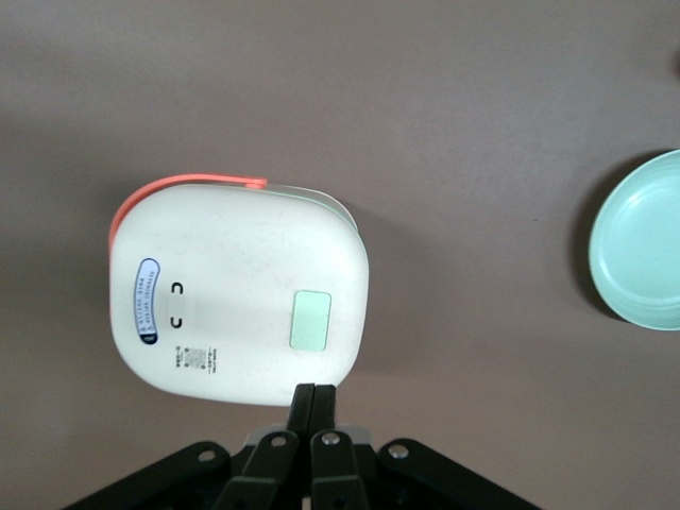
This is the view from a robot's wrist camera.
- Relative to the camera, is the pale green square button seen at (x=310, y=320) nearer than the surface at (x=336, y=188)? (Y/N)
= Y
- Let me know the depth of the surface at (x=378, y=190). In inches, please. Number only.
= 17.5
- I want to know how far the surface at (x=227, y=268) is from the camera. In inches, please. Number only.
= 10.9
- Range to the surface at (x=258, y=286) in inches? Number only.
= 11.0
